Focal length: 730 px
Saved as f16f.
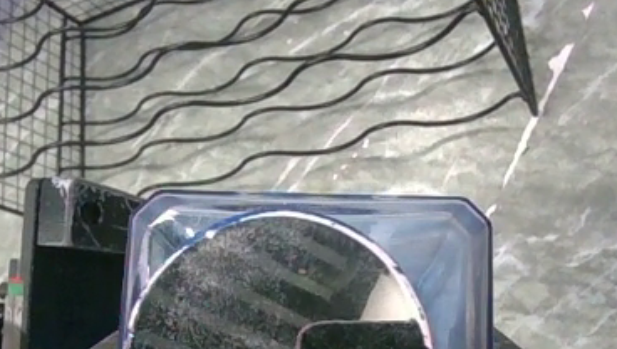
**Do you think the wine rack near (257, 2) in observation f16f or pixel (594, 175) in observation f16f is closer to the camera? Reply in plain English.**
Comparing the wine rack near (257, 2) in observation f16f and pixel (594, 175) in observation f16f, the smaller distance from the camera belongs to pixel (594, 175) in observation f16f.

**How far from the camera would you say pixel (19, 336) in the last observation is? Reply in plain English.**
The camera is separated from pixel (19, 336) in the last observation by 21.4 cm.

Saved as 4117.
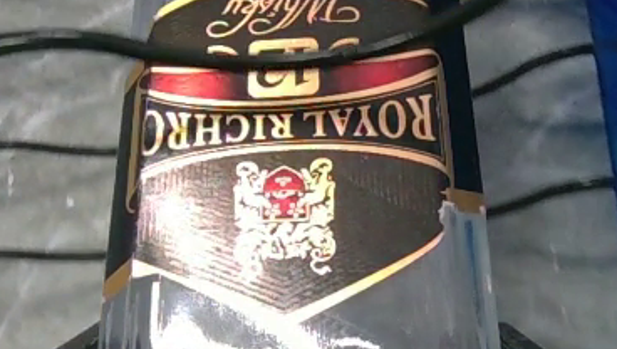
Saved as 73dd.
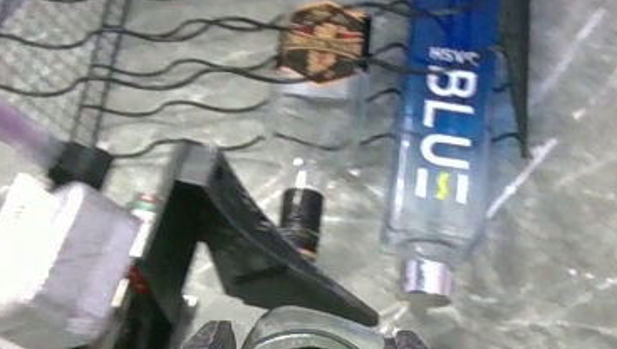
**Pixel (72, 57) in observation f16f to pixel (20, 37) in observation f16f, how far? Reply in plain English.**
The estimated distance from pixel (20, 37) in observation f16f to pixel (72, 57) in observation f16f is 7.7 cm.

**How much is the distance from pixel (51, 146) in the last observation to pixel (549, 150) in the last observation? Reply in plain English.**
The vector from pixel (51, 146) in the last observation to pixel (549, 150) in the last observation has a length of 38.4 cm.

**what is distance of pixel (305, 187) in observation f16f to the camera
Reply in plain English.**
Pixel (305, 187) in observation f16f appears at a camera distance of 51.6 cm.

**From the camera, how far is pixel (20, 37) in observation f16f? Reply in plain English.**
The camera sees pixel (20, 37) in observation f16f at a depth of 70.4 cm.

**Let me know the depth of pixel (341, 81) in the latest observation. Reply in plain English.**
Measured from the camera, pixel (341, 81) in the latest observation is 50.0 cm away.

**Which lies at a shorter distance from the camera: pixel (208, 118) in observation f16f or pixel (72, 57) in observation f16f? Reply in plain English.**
Comparing pixel (208, 118) in observation f16f and pixel (72, 57) in observation f16f, the smaller distance from the camera belongs to pixel (208, 118) in observation f16f.

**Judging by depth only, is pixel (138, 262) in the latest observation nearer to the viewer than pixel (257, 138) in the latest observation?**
yes

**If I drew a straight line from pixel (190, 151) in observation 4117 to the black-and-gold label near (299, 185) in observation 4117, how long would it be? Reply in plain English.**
In the real scene, pixel (190, 151) in observation 4117 and the black-and-gold label near (299, 185) in observation 4117 are separated by 2.0 cm, point to point.

